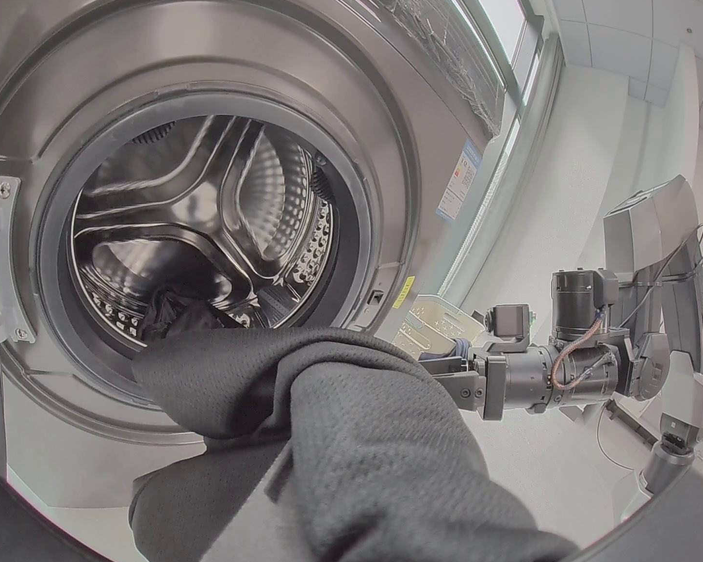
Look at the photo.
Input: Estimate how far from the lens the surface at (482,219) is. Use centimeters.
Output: 188.5 cm.
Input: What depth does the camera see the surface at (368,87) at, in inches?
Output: 7.3 in.
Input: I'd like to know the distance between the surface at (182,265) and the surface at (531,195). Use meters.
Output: 2.464 m.
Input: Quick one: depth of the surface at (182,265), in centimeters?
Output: 42.3 cm.
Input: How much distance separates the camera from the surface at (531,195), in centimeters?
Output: 185.5 cm.
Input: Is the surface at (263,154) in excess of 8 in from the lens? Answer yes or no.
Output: Yes.
